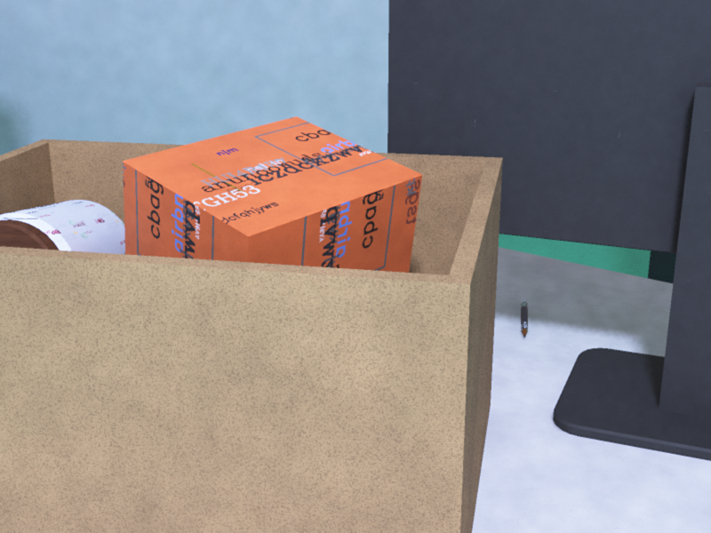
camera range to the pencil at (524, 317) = 0.996 m.
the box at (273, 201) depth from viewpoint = 0.585 m.
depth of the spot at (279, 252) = 0.569 m.
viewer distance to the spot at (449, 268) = 0.777 m.
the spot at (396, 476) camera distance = 0.517 m.
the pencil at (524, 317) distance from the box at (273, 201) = 0.480 m.
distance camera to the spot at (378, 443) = 0.513 m.
